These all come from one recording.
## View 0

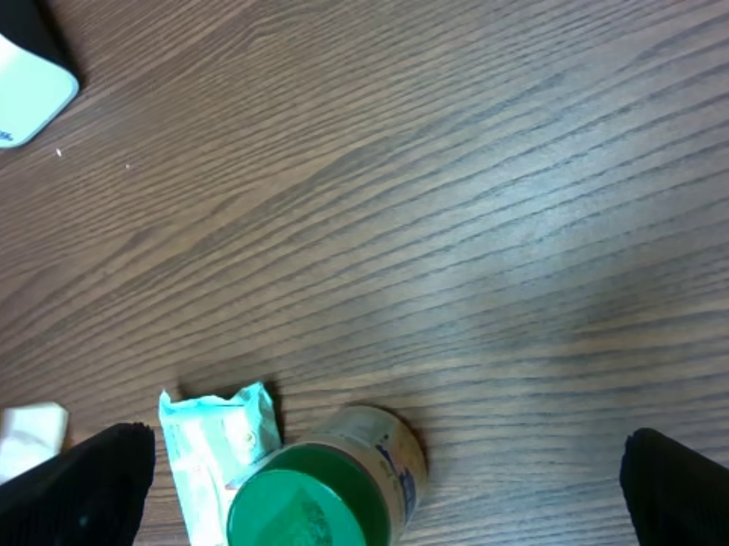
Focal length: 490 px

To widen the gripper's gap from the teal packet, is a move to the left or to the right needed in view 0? right
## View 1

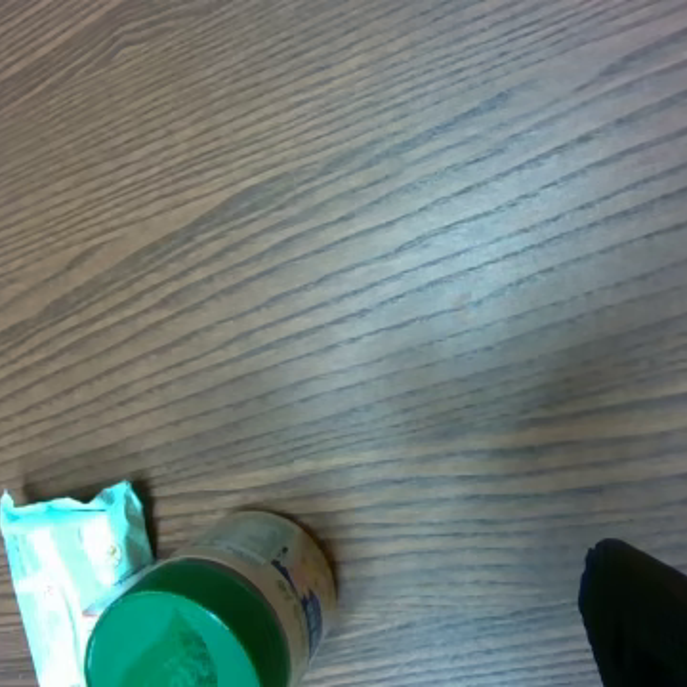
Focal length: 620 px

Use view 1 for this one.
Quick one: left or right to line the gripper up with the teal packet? left
